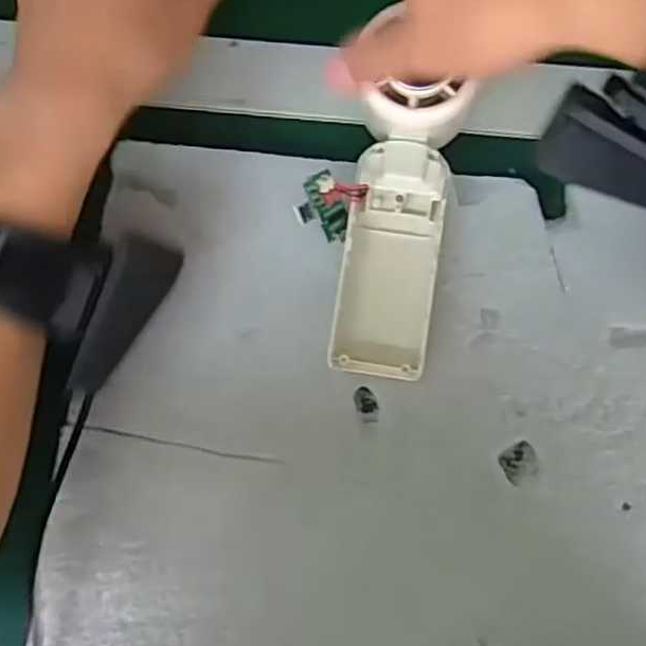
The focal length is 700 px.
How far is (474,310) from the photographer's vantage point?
329mm

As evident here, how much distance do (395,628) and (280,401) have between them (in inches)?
4.39

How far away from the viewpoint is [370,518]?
0.323 metres

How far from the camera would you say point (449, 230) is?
0.336 m

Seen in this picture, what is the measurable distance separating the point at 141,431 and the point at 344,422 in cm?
9.2

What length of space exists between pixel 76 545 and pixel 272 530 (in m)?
0.088

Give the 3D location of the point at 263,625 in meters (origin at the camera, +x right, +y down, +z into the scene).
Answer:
(-0.025, 0.133, 0.321)

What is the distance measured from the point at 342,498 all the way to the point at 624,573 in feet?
0.427

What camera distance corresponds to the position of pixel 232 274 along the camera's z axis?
0.337 m

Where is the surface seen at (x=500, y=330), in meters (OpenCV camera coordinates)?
(0.085, 0.003, 0.327)

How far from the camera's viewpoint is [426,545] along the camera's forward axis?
0.320 metres

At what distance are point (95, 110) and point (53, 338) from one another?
0.097 metres

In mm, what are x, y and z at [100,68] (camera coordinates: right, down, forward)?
(-85, -99, 268)

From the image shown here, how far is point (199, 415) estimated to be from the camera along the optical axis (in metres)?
0.325

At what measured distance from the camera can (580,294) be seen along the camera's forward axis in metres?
0.325

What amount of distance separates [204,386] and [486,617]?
0.163 m

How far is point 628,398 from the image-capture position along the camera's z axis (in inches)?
12.58

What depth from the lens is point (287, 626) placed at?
0.320m
